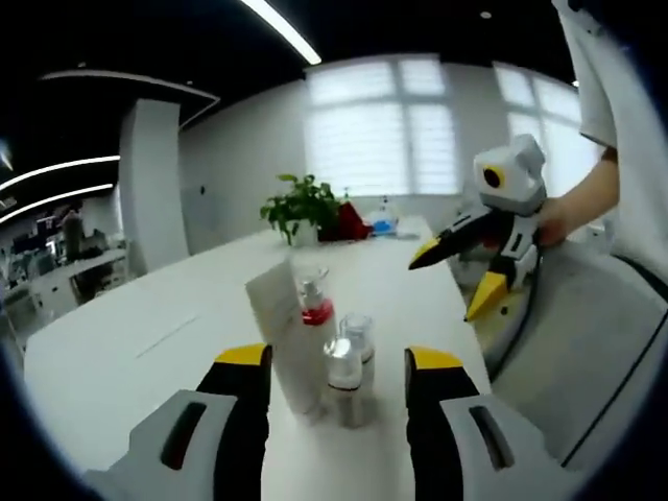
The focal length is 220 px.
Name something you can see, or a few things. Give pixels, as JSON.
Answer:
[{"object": "white table", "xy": [125, 355]}]

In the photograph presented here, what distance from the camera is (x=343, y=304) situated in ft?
1.573

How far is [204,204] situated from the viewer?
118.44 inches

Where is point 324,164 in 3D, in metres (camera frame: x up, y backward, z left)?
(0.980, -2.431, 0.165)

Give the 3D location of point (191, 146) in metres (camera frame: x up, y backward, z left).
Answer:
(1.742, -2.858, 2.497)

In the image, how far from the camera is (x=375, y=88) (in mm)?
2044

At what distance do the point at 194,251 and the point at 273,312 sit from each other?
13.188 feet

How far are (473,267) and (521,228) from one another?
166.2 centimetres

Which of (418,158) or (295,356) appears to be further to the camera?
(418,158)

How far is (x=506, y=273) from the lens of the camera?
16.6 cm

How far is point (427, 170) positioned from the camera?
215.5 centimetres

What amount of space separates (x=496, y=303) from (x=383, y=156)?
235.8 centimetres

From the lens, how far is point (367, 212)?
2.441 meters

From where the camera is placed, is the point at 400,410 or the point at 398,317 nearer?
the point at 400,410

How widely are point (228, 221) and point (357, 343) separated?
325.8 cm

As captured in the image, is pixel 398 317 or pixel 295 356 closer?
pixel 295 356

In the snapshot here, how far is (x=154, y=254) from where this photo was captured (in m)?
2.000

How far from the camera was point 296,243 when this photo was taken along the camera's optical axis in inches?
40.91
